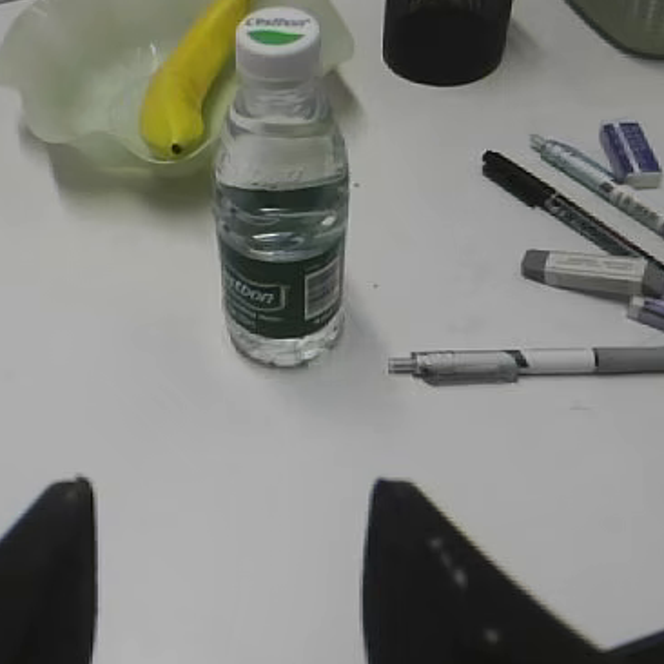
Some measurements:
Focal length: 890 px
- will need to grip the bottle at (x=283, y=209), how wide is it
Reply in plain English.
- I'd say 2.1 inches.
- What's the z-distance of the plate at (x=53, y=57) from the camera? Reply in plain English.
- About 22.5 inches.
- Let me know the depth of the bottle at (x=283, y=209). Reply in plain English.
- About 14.1 inches from the camera.
